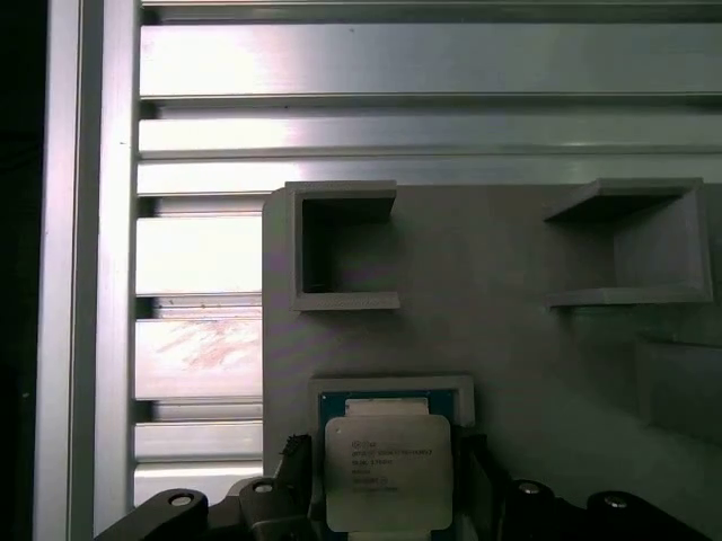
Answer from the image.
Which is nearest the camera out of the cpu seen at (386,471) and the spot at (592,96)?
the cpu seen at (386,471)

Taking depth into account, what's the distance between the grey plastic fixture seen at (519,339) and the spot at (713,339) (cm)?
7.6 cm

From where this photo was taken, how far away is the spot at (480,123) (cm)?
18.2 cm

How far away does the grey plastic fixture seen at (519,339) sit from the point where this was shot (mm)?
169 mm

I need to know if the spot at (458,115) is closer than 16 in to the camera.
yes

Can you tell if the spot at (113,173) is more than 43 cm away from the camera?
no

